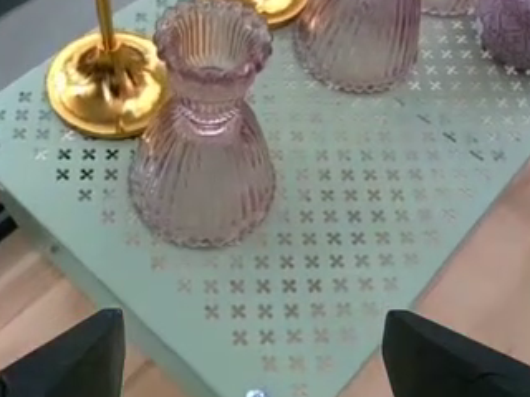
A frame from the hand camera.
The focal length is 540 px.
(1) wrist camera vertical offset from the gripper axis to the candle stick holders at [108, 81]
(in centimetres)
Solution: 3.8 up
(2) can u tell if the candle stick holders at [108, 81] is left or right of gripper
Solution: left
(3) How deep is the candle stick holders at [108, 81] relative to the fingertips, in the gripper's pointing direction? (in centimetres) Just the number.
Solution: 17.1
